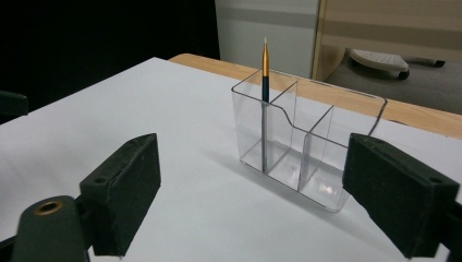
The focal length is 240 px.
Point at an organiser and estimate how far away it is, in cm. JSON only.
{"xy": [294, 129], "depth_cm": 20.7}
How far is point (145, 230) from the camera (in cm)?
23.4
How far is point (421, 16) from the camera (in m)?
1.033
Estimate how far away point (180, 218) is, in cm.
24.1
